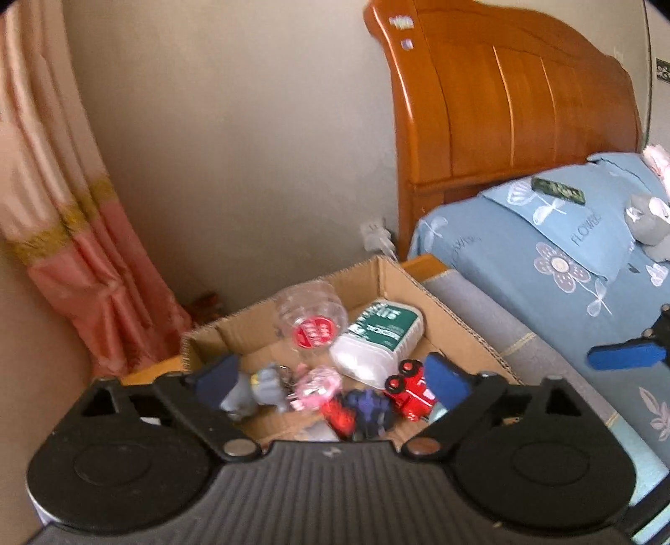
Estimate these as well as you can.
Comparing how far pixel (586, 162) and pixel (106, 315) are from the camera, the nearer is pixel (106, 315).
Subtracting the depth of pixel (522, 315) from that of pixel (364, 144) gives 342 millimeters.
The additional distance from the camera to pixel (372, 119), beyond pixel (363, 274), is 427 millimeters.
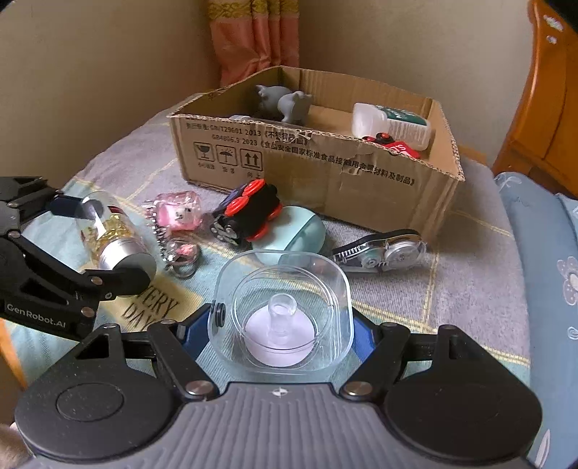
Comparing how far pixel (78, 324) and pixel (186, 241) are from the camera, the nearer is pixel (78, 324).
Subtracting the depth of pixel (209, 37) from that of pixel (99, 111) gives -142 millimeters.
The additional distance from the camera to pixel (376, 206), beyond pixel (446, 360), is 135 millimeters.
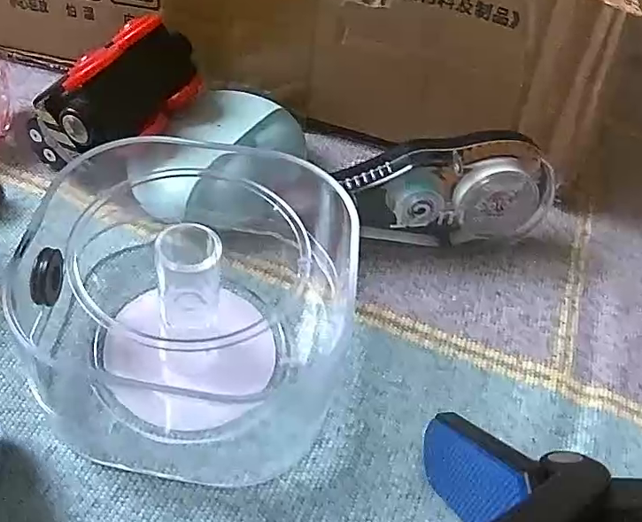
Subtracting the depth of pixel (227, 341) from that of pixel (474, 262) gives 39 millimeters.
